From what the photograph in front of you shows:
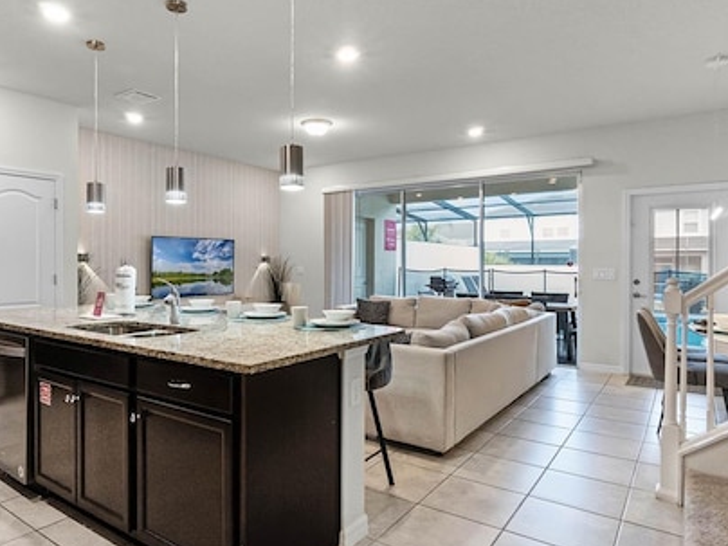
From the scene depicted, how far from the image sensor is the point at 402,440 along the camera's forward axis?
3397 mm

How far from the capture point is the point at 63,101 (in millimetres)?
4580

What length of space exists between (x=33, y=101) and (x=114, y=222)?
169cm

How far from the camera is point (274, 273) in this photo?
8029 millimetres

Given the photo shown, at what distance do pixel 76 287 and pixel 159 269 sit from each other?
1.48m

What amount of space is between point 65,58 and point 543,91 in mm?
3928

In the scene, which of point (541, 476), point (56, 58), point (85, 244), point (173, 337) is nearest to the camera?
point (173, 337)

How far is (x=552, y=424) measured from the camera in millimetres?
4030

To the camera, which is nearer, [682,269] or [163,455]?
[163,455]

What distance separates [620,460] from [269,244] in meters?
5.97

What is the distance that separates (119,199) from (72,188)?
1173mm

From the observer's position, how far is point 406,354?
3.32 meters

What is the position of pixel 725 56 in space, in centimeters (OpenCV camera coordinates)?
(262, -158, 392)

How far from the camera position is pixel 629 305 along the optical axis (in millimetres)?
5778

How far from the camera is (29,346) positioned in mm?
2483

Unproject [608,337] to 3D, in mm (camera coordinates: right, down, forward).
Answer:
(2659, 708, 5881)

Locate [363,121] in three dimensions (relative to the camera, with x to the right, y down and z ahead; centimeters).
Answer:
(-3, -163, 548)

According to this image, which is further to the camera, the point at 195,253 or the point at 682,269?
the point at 195,253

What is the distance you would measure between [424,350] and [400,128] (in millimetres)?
3291

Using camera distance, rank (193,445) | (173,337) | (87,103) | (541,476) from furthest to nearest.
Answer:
(87,103) > (541,476) > (173,337) > (193,445)

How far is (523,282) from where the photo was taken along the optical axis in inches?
271

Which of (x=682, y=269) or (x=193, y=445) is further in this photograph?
(x=682, y=269)

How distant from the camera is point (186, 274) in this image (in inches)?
260
